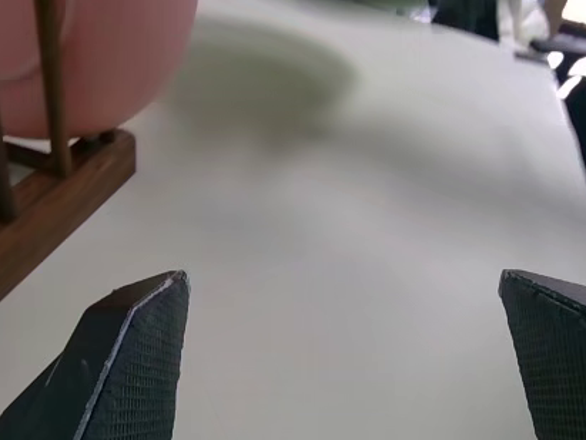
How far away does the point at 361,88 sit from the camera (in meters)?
0.434

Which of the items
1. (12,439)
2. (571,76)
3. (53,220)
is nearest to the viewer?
(12,439)

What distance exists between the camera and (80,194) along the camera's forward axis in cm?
25.2

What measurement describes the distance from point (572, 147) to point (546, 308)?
37.4 cm

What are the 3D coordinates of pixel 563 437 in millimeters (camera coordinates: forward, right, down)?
(78, 39, 31)

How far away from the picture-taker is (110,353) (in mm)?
68

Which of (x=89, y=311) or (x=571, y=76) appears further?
(x=571, y=76)

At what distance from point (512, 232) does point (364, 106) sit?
15.4cm

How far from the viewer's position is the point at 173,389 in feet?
0.300

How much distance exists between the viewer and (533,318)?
0.090 meters

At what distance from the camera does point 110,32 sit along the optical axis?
0.731 feet

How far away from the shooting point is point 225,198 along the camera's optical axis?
11.26 inches

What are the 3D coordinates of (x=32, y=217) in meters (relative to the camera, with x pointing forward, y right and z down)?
(0.226, -0.105, -0.001)

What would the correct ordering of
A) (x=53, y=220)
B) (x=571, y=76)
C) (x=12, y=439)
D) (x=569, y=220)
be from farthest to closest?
(x=571, y=76), (x=569, y=220), (x=53, y=220), (x=12, y=439)

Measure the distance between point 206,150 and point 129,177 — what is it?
52 millimetres

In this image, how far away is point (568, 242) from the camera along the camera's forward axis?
0.304 metres

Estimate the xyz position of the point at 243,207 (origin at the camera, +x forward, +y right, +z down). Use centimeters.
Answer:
(28.1, -2.5, -0.6)

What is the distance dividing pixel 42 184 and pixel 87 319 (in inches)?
7.43

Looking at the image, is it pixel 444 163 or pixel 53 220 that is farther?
pixel 444 163

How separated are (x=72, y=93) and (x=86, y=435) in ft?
0.690

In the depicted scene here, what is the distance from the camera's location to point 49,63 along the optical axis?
0.738 ft

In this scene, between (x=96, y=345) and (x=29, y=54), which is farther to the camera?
(x=29, y=54)

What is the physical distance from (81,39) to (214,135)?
0.399 feet
